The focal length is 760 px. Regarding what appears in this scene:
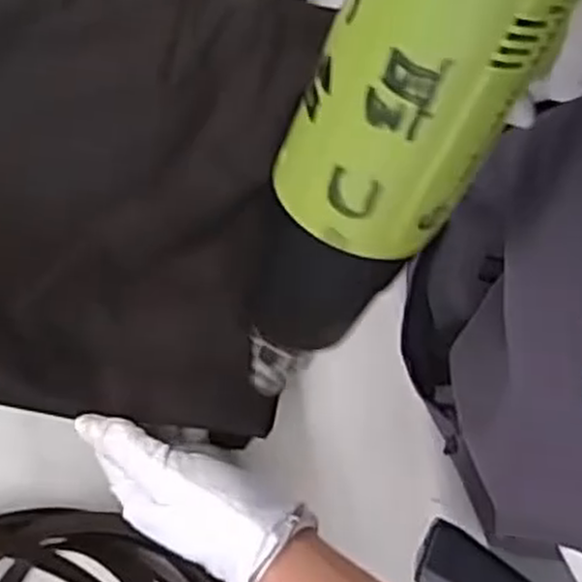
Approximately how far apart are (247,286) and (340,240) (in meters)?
0.172

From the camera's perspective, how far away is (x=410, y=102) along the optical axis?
259 mm

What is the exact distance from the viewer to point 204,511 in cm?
40.2

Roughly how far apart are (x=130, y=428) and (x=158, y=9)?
258mm

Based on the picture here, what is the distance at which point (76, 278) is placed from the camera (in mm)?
446

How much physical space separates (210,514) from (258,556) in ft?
0.099

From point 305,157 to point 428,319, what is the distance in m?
0.203

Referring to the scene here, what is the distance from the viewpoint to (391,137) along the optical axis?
27.0 cm

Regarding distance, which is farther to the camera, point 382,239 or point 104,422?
point 104,422

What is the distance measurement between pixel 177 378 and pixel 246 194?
11.9cm

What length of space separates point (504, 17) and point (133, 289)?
283mm

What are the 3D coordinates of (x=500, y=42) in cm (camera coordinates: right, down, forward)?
(6.6, -8.0, 24.2)

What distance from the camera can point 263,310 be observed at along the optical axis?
1.530 ft

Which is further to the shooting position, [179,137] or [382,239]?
[179,137]

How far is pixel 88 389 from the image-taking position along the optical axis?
17.12 inches

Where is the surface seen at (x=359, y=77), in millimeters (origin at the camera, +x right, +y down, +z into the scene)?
(23, -75, 262)

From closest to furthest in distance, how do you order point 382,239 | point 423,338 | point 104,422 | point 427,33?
1. point 427,33
2. point 382,239
3. point 104,422
4. point 423,338

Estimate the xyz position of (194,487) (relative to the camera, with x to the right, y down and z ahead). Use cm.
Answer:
(-5.1, 9.7, 40.3)

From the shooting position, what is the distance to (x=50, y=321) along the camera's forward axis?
17.22 inches

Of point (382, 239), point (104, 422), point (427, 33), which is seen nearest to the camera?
point (427, 33)

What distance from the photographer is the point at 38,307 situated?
1.432 feet

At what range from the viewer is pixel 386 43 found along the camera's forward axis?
25.0 centimetres

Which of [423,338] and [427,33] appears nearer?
[427,33]
